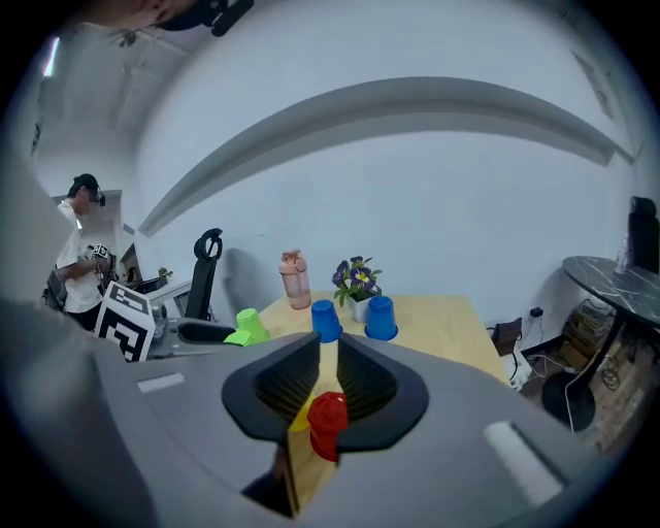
depth at the point at (288,196) (inches)	28.3
depth at the point at (347,314) (inches)	15.9
depth at the point at (268,222) (inches)	31.0
depth at the point at (419,269) (inches)	24.8
depth at the point at (218,190) (inches)	33.2
